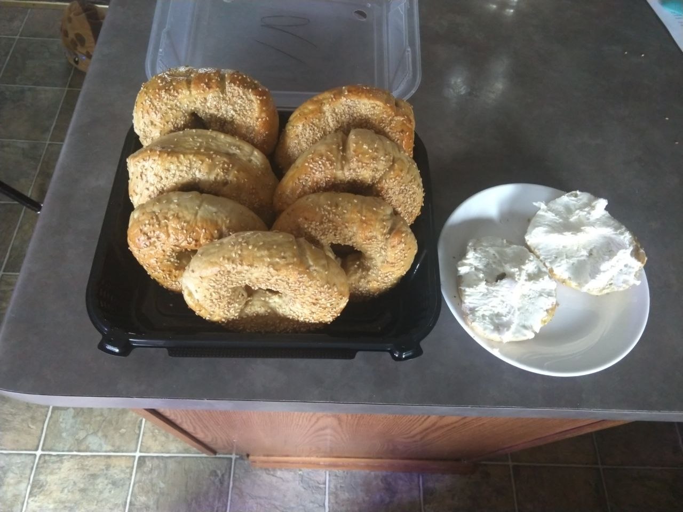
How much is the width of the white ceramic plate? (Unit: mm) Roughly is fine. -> 167 mm
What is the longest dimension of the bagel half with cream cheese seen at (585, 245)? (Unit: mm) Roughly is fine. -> 102 mm
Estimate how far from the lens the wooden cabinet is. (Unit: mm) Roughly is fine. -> 660 mm
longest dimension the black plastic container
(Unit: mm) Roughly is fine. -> 251 mm
